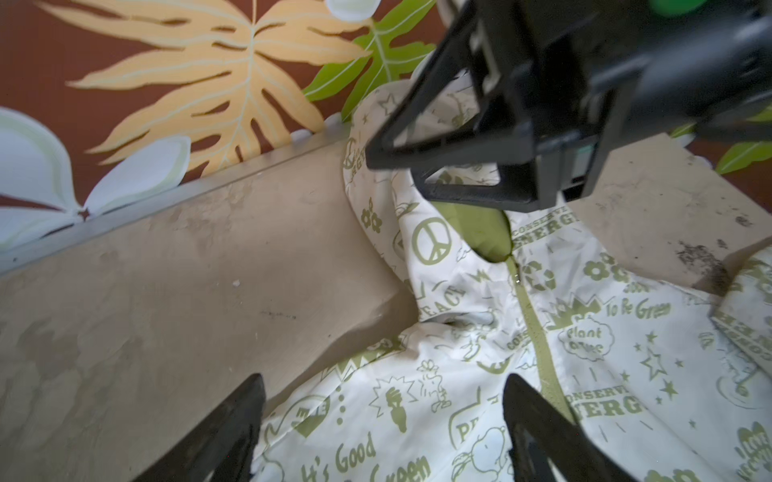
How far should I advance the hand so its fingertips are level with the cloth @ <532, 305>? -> about 12.2 centimetres
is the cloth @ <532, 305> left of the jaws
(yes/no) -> no
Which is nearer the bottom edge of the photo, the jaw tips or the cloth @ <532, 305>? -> the jaw tips
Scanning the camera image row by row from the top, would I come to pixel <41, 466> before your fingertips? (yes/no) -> no
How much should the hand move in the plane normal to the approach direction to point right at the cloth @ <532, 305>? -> 12.8 centimetres to the right; 6.7 centimetres down
